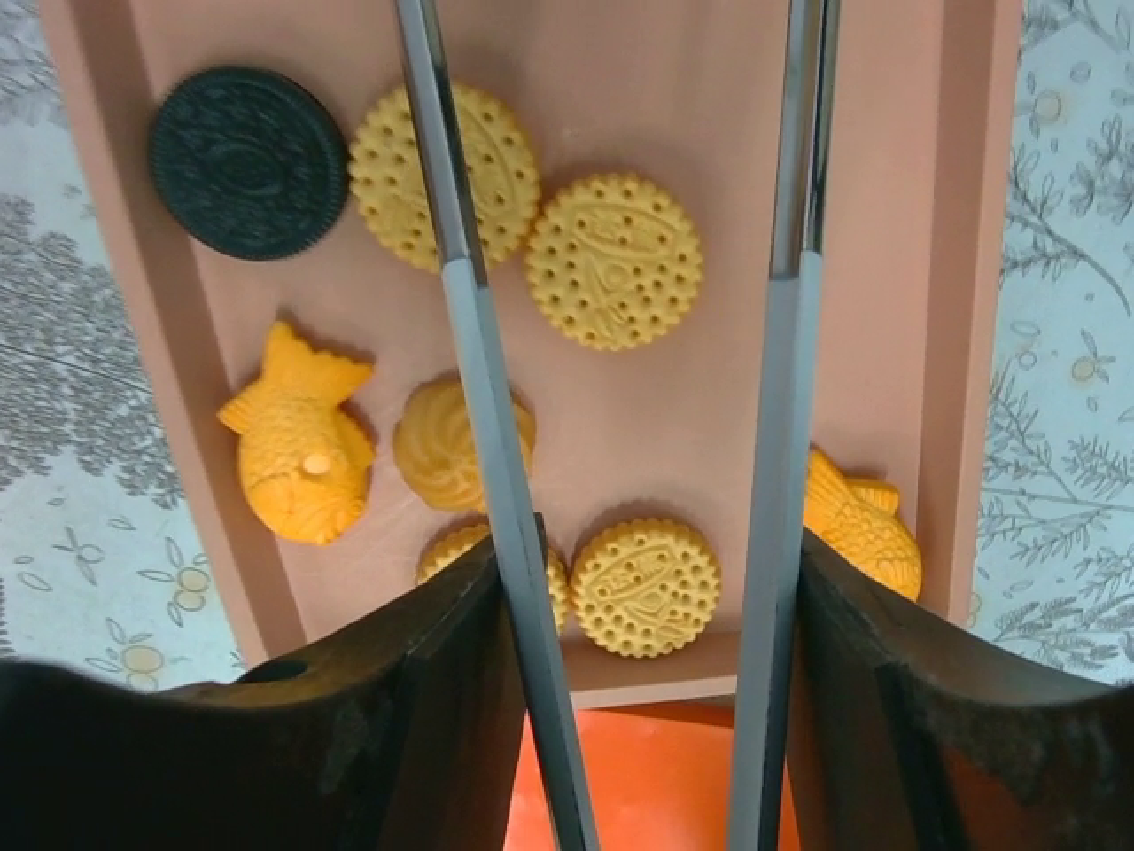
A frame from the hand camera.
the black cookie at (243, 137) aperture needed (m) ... 0.046
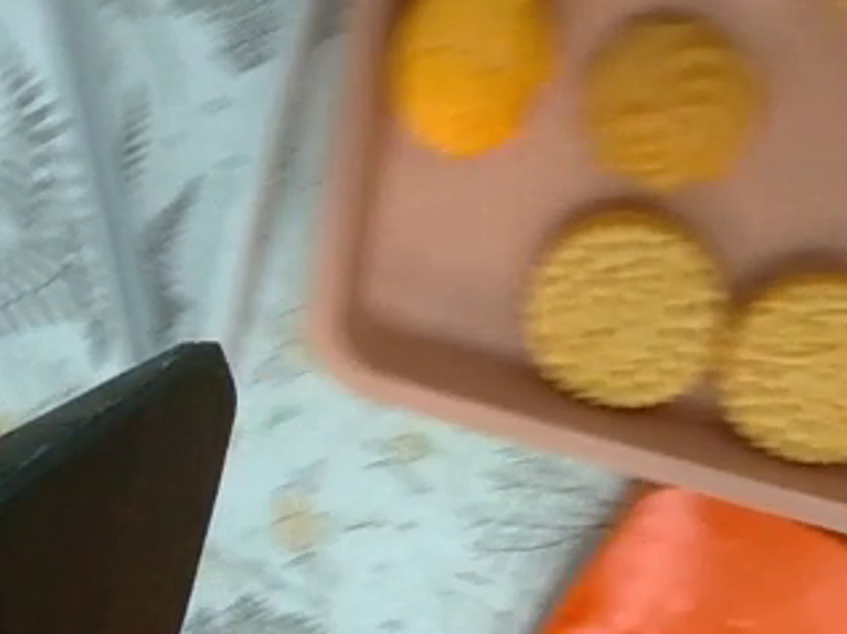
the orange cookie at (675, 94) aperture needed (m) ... 0.040
